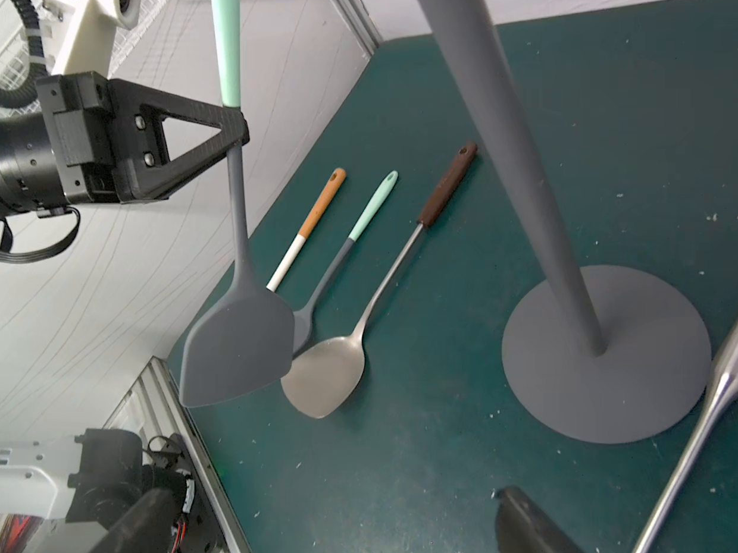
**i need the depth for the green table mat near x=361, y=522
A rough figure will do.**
0.37 m

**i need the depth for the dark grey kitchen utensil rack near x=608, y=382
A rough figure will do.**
0.33 m

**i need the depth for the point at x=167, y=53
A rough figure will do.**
0.60 m

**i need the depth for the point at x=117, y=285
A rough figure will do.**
0.65 m

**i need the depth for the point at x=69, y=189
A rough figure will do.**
0.21 m

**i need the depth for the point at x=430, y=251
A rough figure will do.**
0.49 m

